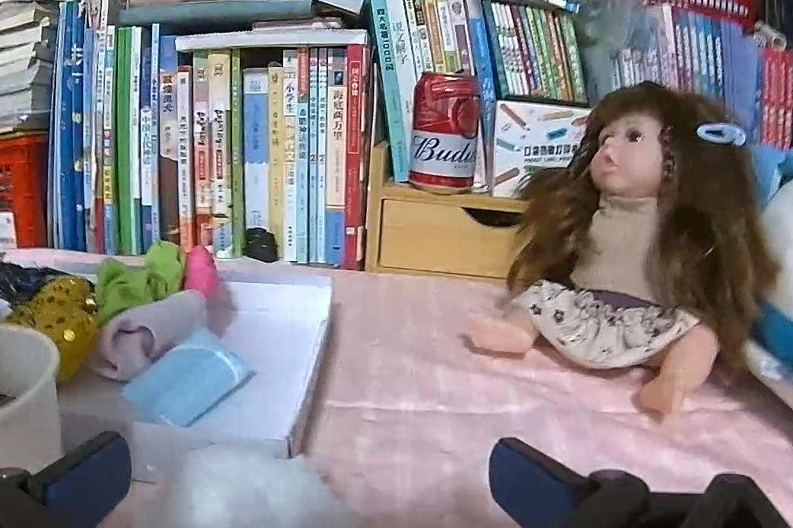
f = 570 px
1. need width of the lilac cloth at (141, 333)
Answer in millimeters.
31 millimeters.
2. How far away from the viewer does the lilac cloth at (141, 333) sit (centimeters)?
32 centimeters.
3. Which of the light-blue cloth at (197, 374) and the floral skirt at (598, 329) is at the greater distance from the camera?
The floral skirt.
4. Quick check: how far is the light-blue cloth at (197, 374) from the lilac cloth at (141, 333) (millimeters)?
41 millimeters.
